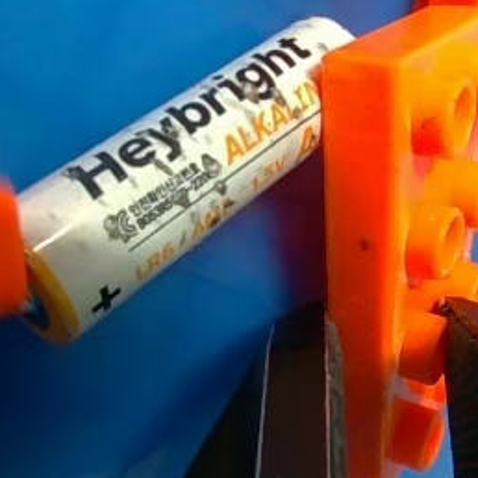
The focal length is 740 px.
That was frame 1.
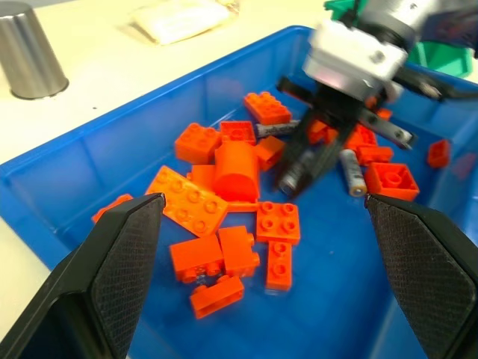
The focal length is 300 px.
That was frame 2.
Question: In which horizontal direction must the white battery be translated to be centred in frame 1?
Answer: right

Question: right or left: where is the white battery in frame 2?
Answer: right

